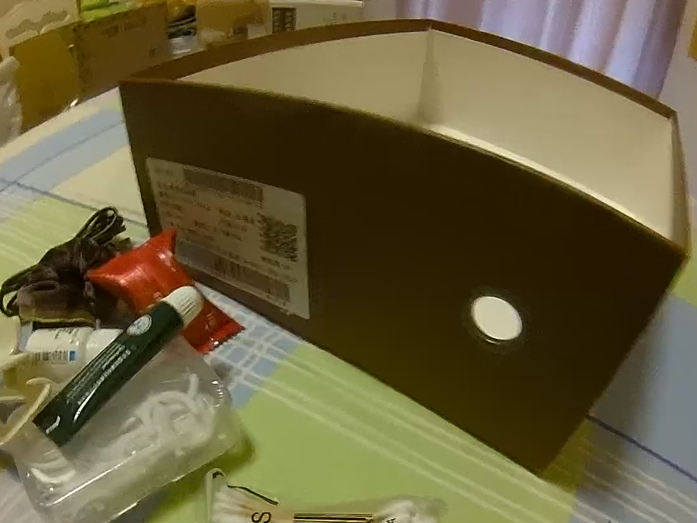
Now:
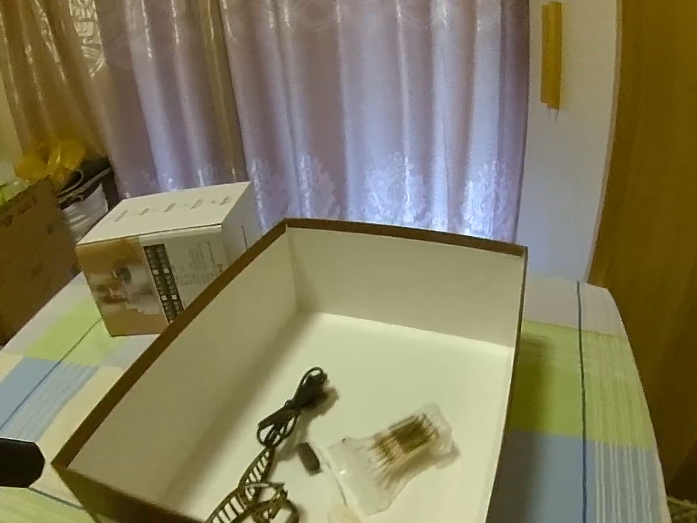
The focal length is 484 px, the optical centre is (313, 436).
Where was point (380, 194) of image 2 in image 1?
hidden
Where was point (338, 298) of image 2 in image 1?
[466, 116]
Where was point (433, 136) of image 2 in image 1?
hidden
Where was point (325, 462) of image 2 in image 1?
hidden
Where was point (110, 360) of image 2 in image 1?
hidden
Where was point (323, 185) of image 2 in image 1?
hidden
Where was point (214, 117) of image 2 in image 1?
out of view
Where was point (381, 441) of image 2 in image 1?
hidden
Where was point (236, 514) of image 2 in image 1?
hidden
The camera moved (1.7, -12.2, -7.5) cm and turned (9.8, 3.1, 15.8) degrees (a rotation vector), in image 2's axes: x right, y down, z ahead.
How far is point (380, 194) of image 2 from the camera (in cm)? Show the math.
Same point in image 1: hidden, so can't triangulate
Estimated depth ≈ 135.1 cm
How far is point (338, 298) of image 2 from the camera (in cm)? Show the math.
Same point in image 1: (466, 116)
Lens distortion: too large to triangulate
Estimated depth ≈ 50.8 cm
